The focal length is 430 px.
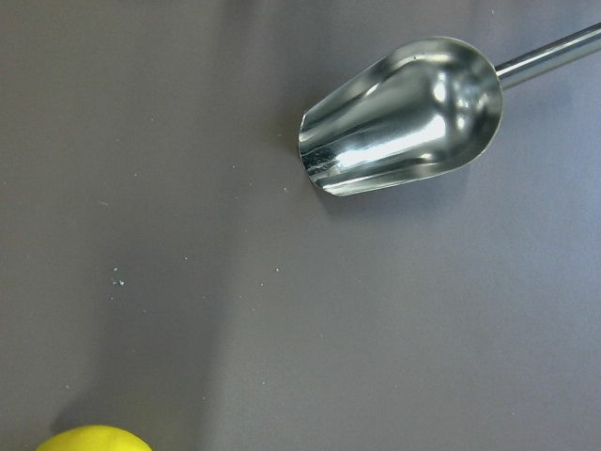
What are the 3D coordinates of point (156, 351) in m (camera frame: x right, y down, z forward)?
(-0.110, 0.096, 0.328)

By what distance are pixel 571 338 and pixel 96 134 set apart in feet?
1.330

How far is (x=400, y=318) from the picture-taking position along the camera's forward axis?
33.9cm

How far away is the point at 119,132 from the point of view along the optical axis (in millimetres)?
332

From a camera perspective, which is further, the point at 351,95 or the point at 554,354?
the point at 554,354

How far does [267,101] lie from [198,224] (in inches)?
4.29

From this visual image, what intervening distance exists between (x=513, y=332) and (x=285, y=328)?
7.11 inches

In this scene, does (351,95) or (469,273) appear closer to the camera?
(351,95)

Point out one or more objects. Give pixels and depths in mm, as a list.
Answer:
- metal scoop [403,114]: 317 mm

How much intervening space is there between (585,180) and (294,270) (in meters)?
0.247

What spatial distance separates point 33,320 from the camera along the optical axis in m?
0.323

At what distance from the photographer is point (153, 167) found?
33.3 centimetres

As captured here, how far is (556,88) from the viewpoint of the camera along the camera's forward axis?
1.158 feet

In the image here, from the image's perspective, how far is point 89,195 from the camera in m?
0.329

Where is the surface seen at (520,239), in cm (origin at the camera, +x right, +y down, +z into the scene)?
(17.5, 1.2, 34.7)

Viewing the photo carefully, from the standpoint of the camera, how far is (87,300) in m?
0.326

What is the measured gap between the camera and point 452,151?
0.315 meters
